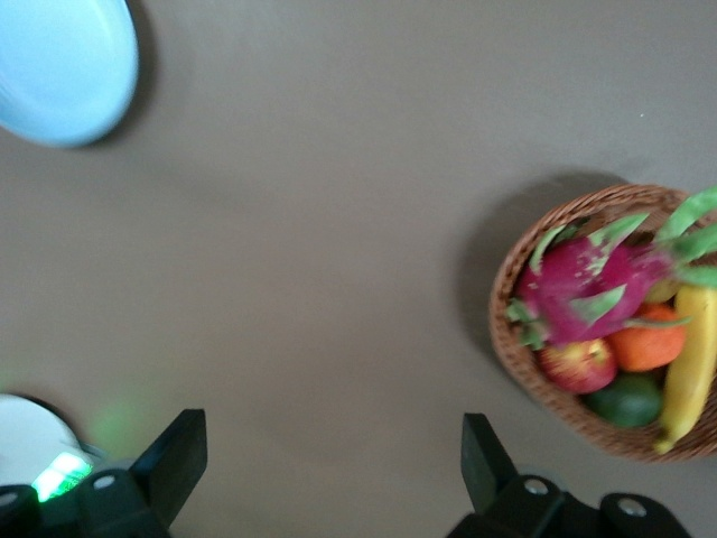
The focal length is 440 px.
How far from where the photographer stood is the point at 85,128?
17.54 inches

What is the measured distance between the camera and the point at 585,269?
38.1cm

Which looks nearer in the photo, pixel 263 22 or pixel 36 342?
pixel 263 22

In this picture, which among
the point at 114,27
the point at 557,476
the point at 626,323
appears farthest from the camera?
the point at 557,476

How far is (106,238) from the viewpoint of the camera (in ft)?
1.66

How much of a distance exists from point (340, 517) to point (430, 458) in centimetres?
16.8

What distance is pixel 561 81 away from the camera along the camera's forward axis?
1.395 ft

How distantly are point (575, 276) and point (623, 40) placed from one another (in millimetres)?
234

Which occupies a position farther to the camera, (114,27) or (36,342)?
(36,342)

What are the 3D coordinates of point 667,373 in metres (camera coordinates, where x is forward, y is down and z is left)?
(0.498, 0.116, -0.354)

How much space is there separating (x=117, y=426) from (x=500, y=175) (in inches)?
23.50

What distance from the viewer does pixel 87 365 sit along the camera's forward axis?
1.864 ft

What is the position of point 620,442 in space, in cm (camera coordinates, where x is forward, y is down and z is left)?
(48.1, 18.8, -28.9)

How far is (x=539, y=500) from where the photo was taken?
9.9 centimetres

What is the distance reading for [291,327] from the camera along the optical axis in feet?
1.74

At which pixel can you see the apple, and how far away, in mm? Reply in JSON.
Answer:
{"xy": [577, 365], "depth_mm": 435}

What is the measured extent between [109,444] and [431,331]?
0.48 metres

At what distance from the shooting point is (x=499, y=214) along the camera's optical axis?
472mm
